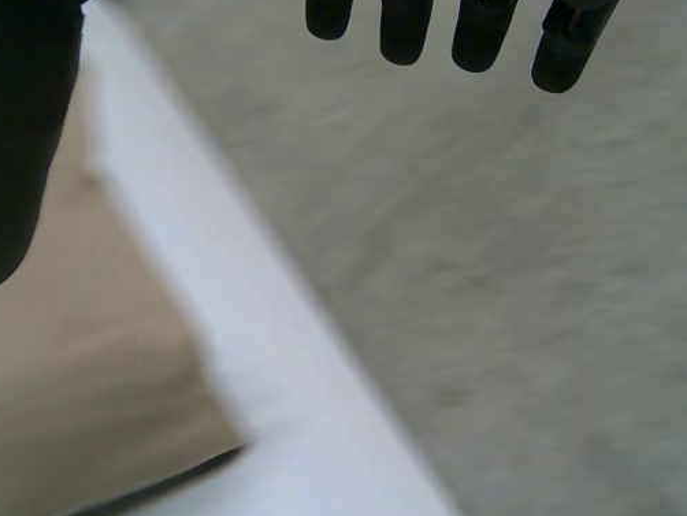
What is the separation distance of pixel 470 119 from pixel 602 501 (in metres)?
0.40

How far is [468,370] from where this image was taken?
0.58 m

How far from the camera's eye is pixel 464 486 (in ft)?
1.89

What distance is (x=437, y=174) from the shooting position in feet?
1.98

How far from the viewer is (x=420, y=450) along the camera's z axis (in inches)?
23.39

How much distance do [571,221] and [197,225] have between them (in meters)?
0.38

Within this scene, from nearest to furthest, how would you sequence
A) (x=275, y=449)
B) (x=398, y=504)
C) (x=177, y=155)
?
1. (x=275, y=449)
2. (x=398, y=504)
3. (x=177, y=155)

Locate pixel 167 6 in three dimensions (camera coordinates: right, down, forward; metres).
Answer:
(-0.263, -0.377, 0.782)

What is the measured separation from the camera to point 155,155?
0.59 meters

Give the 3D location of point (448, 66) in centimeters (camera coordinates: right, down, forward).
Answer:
(11.6, -21.3, 60.6)

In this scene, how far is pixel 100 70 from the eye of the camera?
0.62 meters

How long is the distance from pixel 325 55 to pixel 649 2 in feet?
1.13

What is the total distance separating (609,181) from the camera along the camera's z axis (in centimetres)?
53.3

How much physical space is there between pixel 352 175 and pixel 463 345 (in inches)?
9.14

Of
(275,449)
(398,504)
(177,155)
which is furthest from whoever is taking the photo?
(177,155)

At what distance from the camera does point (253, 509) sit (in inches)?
13.51

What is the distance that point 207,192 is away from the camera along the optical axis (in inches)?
24.85

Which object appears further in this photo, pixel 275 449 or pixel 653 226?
pixel 653 226

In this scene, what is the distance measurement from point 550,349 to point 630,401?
8.0 centimetres

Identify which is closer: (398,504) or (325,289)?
(398,504)

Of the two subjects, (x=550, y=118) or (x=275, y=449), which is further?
(x=550, y=118)

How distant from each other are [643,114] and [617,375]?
0.810ft

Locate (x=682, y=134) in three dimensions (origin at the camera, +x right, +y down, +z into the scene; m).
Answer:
(0.308, -0.112, 0.509)
